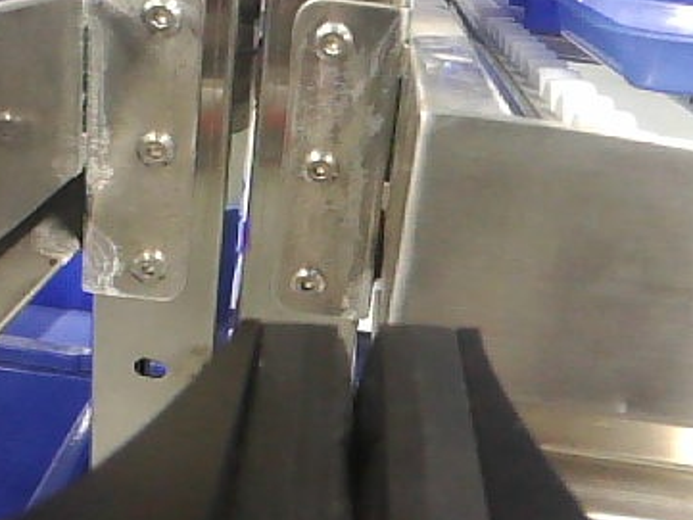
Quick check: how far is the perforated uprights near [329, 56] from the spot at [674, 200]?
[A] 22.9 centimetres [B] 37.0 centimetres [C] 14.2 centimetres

[C]

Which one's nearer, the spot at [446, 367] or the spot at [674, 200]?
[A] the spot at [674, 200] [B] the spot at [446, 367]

[B]

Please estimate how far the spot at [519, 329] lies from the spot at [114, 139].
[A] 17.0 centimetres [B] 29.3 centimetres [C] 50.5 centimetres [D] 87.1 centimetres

[A]

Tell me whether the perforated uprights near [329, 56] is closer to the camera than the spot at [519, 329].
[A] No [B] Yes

[A]

